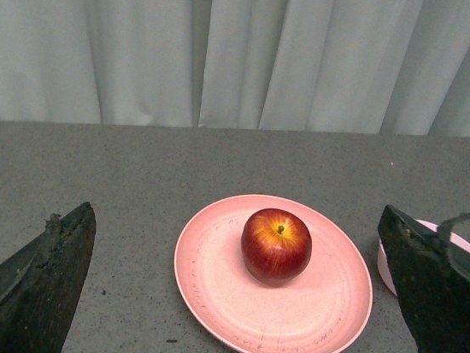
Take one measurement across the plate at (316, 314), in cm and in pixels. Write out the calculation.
Actual size ≈ 22.2 cm
Edge pixels: (175, 273), (368, 273)
Apparent size = 368 - 175 = 193 px
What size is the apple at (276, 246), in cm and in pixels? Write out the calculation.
Actual size ≈ 8.3 cm
Edge pixels: (276, 208), (276, 285)
Apparent size = 285 - 208 = 77 px
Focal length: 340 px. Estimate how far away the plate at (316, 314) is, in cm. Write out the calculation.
Depth = focal length · actual size / apparent size = 340 · 22.2 / 193 = 39.1 cm
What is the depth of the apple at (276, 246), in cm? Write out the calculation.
Depth = focal length · actual size / apparent size = 340 · 8.3 / 77 = 36.6 cm
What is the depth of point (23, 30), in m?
0.592
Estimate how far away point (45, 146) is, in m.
0.615
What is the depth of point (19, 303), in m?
0.065
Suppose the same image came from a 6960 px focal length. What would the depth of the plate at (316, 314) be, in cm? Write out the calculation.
Depth = focal length · actual size / apparent size = 6960 · 22.2 / 193 = 800.6 cm
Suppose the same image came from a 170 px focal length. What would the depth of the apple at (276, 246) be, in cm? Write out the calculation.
Depth = focal length · actual size / apparent size = 170 · 8.3 / 77 = 18.3 cm
